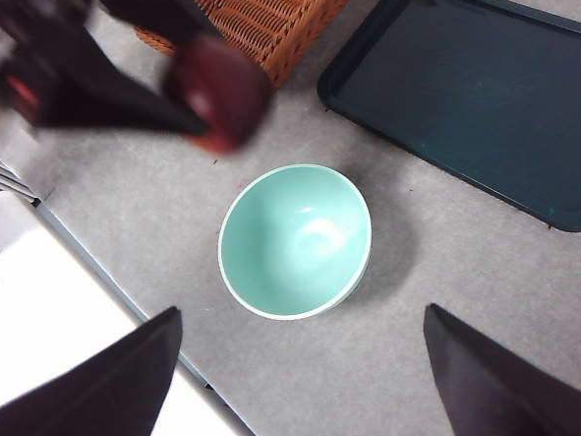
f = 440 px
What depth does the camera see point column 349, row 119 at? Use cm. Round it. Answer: Maybe 41 centimeters.
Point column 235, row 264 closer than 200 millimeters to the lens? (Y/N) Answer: N.
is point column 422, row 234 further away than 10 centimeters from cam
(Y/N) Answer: Y.
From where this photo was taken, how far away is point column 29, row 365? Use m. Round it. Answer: That's 0.44 meters.
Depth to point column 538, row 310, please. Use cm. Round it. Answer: Looks like 30 centimeters.
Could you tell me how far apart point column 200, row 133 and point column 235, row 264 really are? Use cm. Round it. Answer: 19 centimeters or so.
